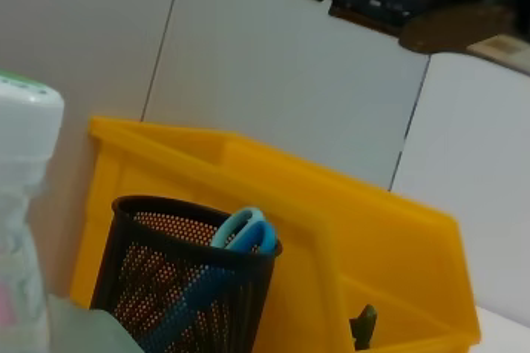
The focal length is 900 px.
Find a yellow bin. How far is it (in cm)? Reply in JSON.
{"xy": [308, 298], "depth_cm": 44.6}
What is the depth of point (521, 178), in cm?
85.1
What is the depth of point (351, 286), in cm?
57.1
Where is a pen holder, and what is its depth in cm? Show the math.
Pixel: (181, 343)
Edge pixels: (92, 305), (255, 341)
Span in pixels = sqrt((255 - 92)^2 + (341 - 305)^2) = 167 px
Real span: about 7.7 cm
Distance = focal length * real span / span in pixels = 900 * 7.7 / 167 = 41.5 cm
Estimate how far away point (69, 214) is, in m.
0.57
